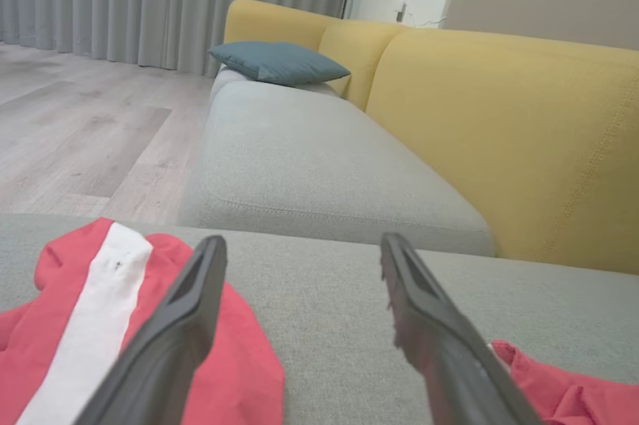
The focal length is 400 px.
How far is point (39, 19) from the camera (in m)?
3.215
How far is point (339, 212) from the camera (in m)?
0.652
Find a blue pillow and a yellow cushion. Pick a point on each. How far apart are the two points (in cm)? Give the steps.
Blue pillow: pixel (280, 63), depth ≈ 164.3 cm
Yellow cushion: pixel (578, 134), depth ≈ 63.5 cm
Difference across the image ≈ 72.6 cm
Depth difference = 164.3 - 63.5 = 100.8 cm
Distance = √(difference across the image² + depth difference²) = √(72.6² + 100.8²) = 124.2 cm
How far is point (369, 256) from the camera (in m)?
0.470
